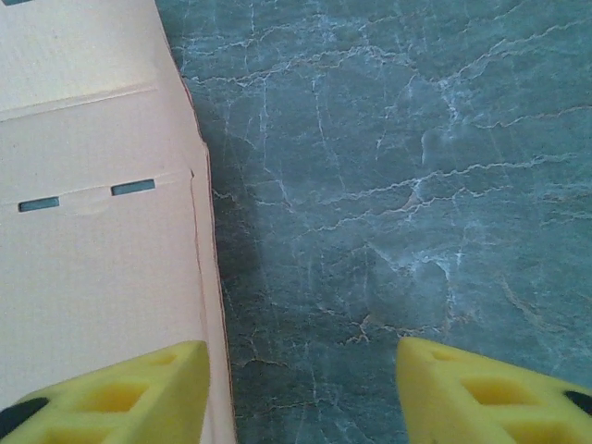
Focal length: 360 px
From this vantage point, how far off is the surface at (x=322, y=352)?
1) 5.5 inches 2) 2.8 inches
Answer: 1
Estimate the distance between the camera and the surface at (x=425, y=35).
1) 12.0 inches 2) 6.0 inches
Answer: 2
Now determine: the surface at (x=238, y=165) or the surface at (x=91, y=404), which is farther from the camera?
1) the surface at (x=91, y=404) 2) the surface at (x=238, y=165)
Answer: 2
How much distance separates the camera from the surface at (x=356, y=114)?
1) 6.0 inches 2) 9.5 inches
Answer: 1
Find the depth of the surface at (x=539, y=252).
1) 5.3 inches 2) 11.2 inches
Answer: 1
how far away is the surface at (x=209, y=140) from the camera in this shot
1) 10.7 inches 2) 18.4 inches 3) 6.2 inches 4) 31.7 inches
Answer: 3
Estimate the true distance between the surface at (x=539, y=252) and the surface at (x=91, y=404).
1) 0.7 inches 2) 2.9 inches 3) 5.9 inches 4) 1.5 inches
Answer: 3
